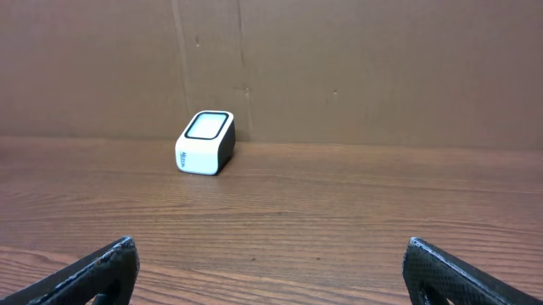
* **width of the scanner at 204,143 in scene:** 119 millimetres.
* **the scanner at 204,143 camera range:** 507 millimetres.
